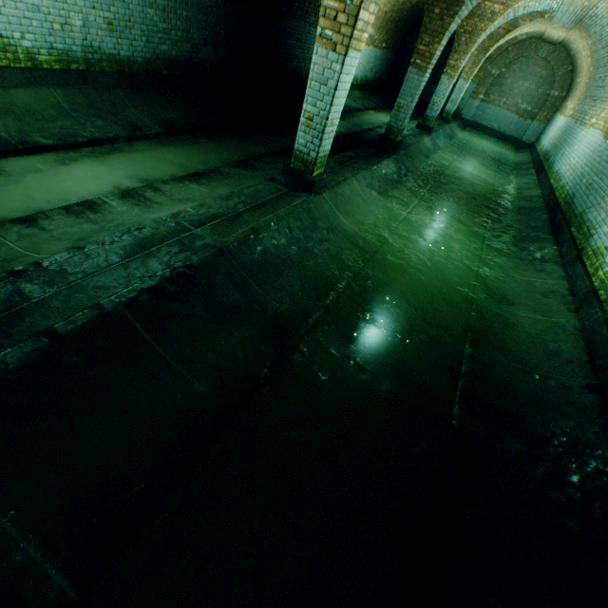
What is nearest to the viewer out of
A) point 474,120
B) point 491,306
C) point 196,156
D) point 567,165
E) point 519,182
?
point 491,306

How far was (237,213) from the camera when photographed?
397cm

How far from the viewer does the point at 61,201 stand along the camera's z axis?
13.0 feet

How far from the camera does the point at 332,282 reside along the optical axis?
158 inches

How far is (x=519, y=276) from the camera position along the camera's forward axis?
18.0 feet

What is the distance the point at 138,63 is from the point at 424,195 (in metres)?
7.15

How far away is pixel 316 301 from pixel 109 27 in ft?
22.4

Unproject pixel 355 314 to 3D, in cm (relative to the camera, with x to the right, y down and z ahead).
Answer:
(66, 14, 388)

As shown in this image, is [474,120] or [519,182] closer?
[519,182]

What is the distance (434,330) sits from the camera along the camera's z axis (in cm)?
407

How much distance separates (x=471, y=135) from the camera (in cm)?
1775

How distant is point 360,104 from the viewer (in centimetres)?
1517

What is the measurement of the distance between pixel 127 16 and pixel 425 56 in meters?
6.47

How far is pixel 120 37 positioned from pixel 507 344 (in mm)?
8798

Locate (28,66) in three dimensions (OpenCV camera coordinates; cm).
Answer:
(-463, -401, 512)

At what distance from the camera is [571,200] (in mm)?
7508

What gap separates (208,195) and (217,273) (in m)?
1.91

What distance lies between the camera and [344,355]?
3340 mm

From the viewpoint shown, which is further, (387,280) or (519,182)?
(519,182)

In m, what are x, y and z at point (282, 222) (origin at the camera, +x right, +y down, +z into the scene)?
(-0.29, -1.12, 4.19)

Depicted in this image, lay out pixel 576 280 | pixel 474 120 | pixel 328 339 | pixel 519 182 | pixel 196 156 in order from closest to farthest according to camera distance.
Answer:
pixel 328 339 < pixel 576 280 < pixel 196 156 < pixel 519 182 < pixel 474 120

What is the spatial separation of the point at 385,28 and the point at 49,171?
17.8 meters

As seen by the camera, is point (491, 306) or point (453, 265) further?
point (453, 265)
